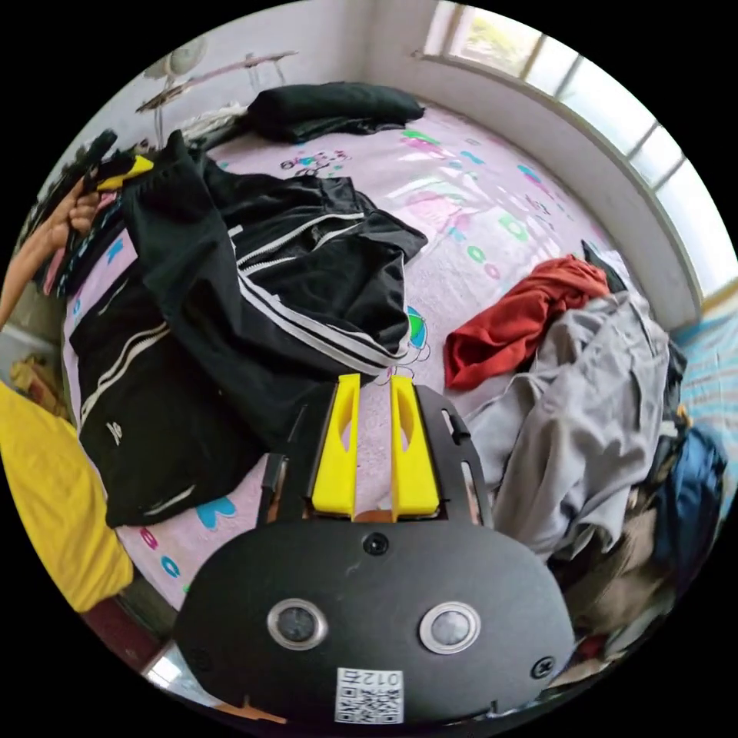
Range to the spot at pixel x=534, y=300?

9 in

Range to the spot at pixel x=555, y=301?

10 in

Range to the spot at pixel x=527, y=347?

10 in

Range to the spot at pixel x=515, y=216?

15 in

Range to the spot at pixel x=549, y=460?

7 in

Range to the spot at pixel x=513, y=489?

8 in

